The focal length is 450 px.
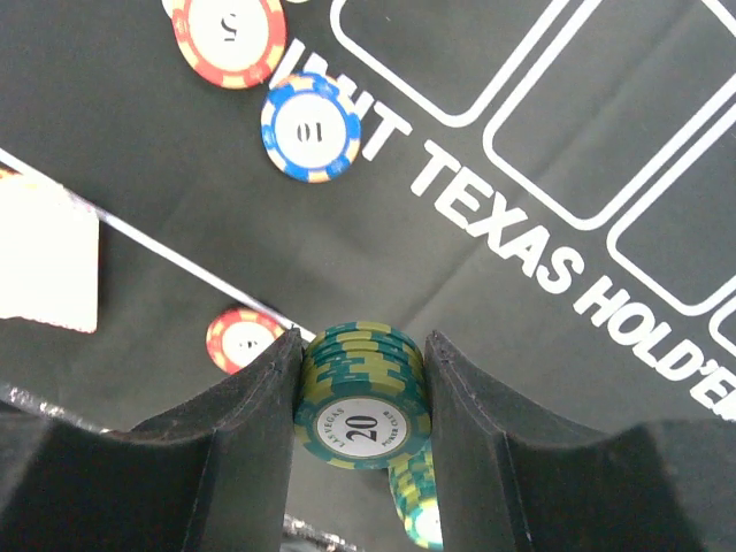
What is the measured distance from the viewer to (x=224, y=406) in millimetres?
84

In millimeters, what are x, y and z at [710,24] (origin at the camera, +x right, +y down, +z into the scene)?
(132, -99, 173)

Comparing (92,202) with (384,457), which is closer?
(384,457)

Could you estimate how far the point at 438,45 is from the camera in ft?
0.583

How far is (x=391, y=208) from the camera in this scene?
20.8 centimetres

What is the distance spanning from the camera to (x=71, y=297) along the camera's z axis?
0.211 m

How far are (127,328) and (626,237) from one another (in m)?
0.257

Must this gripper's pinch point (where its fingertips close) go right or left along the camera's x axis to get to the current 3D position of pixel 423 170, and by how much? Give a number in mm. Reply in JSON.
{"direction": "right", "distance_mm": 26}

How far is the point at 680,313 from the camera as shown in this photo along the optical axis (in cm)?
22.9

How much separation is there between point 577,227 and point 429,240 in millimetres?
69

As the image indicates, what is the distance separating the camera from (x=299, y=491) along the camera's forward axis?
29.4cm

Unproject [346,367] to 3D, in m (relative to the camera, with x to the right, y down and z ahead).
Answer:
(-0.006, 0.024, 0.123)

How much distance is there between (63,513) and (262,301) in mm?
196

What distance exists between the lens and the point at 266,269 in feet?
0.730

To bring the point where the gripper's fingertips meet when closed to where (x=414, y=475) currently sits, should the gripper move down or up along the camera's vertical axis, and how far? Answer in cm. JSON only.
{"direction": "down", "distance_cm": 8.7}

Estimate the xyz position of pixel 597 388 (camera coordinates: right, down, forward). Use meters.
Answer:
(0.129, 0.060, 0.252)

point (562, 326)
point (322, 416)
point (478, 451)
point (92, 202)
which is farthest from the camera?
point (562, 326)

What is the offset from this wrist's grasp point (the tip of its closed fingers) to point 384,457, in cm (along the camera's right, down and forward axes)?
(0.6, 3.3, -1.5)

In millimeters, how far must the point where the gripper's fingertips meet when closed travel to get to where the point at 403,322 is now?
88

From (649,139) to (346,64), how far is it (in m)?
0.133

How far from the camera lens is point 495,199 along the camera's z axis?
20.4cm

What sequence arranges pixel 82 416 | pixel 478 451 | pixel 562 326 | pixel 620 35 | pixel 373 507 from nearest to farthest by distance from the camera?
pixel 478 451, pixel 620 35, pixel 562 326, pixel 82 416, pixel 373 507

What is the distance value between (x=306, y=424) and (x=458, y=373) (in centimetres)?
4.9

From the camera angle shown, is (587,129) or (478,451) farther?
(587,129)

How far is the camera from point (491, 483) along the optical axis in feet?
0.231

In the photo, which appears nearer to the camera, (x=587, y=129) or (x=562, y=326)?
(x=587, y=129)

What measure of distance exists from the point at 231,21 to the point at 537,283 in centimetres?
17.5
